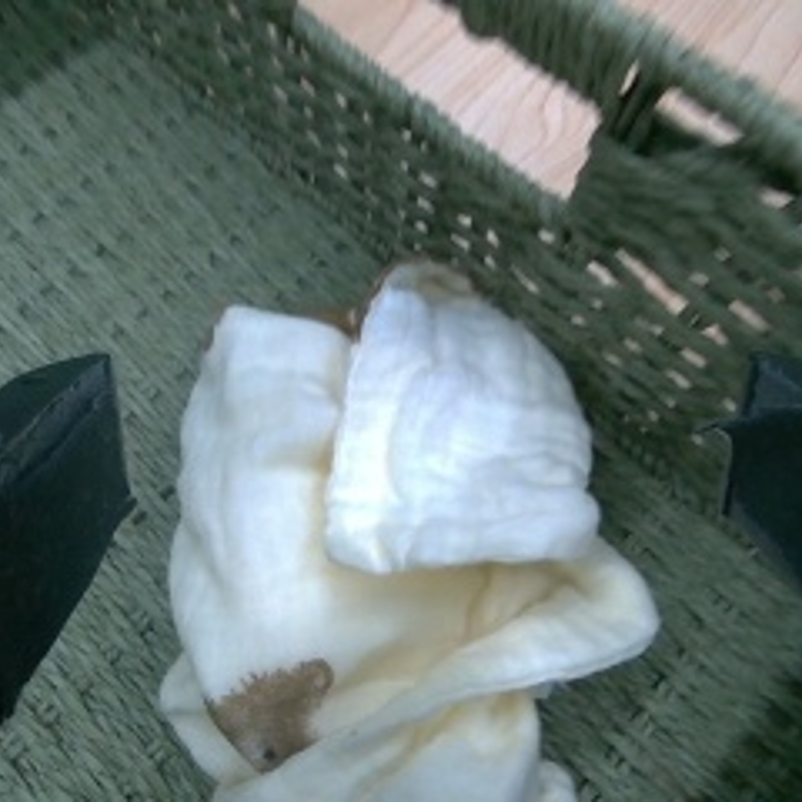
The true width of the brown stain at (262, 710) is 2.2 centimeters.
The white cloth at (355, 676) lies at roughly 14.3 centimeters from the camera.
